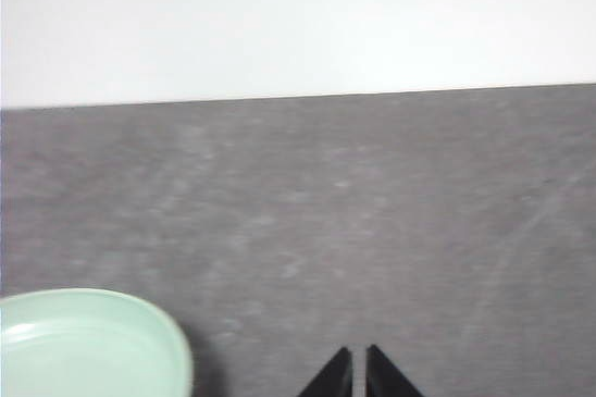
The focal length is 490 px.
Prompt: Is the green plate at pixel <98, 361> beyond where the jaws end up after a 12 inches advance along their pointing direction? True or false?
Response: False.

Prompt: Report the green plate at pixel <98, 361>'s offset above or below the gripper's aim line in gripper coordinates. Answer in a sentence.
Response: It's 3.7 inches down in the gripper's frame.

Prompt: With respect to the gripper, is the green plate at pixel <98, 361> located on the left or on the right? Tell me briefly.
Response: Hmm, left.

